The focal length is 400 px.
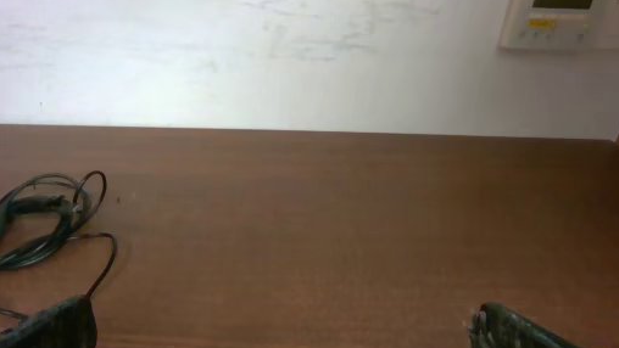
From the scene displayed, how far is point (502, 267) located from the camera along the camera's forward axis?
14.92 inches

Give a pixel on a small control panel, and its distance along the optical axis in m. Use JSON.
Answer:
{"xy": [581, 1], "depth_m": 0.555}

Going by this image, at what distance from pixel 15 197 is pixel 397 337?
1.357 feet

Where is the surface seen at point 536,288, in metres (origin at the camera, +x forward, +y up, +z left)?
(0.356, -0.101, -0.199)

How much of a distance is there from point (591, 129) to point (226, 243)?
629mm

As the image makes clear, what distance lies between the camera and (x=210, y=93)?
59.4 centimetres

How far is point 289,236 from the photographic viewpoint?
397 mm

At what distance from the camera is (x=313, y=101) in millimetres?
612

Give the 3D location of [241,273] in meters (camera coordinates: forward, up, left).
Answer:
(0.347, -0.088, 0.060)

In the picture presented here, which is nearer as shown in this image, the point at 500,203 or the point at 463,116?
the point at 500,203

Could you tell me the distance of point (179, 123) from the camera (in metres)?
0.614

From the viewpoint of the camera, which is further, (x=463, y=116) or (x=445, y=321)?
(x=463, y=116)

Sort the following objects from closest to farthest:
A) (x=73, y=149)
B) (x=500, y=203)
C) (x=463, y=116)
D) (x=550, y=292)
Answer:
1. (x=550, y=292)
2. (x=500, y=203)
3. (x=73, y=149)
4. (x=463, y=116)

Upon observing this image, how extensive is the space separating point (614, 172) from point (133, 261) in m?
0.635

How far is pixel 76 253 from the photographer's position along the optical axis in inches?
13.89

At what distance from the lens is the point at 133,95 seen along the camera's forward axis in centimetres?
58.7

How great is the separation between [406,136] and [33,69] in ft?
1.888

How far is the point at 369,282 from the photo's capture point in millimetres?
348
